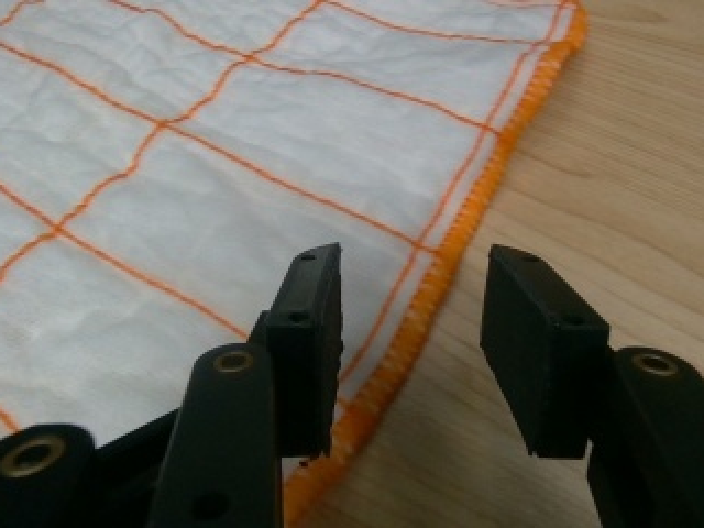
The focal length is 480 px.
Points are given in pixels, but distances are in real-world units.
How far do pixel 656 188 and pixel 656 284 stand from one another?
0.04 metres

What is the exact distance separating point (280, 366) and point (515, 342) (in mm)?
40

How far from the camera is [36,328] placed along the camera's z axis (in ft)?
0.39

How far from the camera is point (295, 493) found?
0.329 feet

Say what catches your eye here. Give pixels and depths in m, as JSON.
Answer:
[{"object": "cloth", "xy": [122, 177], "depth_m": 0.144}]

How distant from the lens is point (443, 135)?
153 mm

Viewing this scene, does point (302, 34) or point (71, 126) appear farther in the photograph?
point (302, 34)

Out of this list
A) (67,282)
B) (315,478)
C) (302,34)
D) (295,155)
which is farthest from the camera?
(302,34)

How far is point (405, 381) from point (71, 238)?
0.10 metres

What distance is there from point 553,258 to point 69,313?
126 mm

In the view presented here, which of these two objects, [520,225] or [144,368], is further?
[520,225]

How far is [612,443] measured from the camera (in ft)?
0.21

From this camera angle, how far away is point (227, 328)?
0.12 m

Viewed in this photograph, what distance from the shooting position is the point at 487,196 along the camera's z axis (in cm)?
14.0

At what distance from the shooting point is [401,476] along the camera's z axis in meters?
0.10

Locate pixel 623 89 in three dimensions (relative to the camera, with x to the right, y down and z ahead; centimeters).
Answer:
(9.5, -6.1, 16.4)

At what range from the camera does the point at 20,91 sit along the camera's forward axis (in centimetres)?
16.3

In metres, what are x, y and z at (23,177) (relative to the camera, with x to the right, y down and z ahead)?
(-0.098, -0.026, 0.145)
